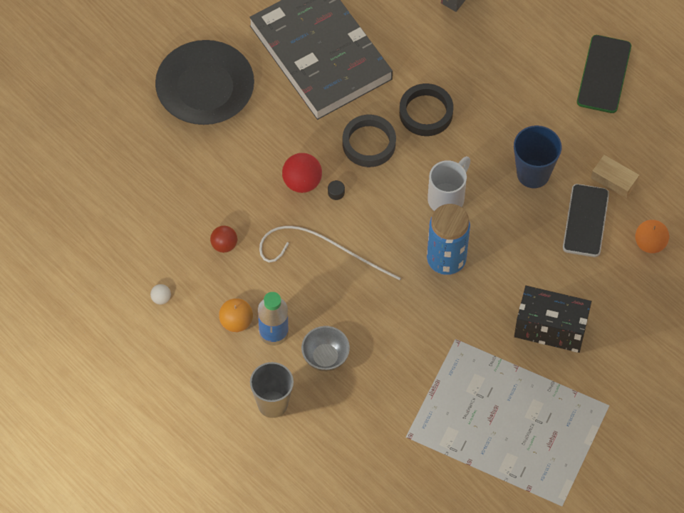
From the viewpoint of this photo, pixel column 325, row 44 is 4.61 metres away.
The camera's distance to pixel column 232, row 239 comes out to 4.41 metres.
The depth of the block at pixel column 615, row 176 is 4.49 metres.
In this image, the depth of the bottle at pixel column 273, row 319 is roughly 4.27 metres.
The picture puts the ball at pixel column 224, row 239 at a depth of 4.40 metres.
Going straight from the block at pixel column 615, row 176 to pixel column 139, row 355 covers 0.93 metres.
The distance from the camera to the mug at pixel column 447, row 183 is 4.50 metres.
